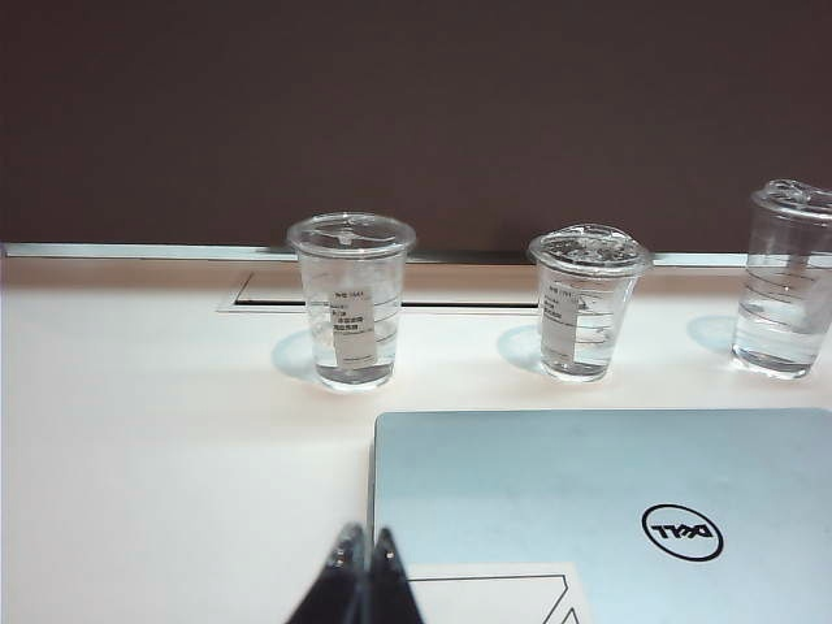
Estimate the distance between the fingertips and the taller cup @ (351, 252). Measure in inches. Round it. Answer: 13
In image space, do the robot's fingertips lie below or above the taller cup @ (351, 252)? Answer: below
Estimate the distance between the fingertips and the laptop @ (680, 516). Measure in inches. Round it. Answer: 11
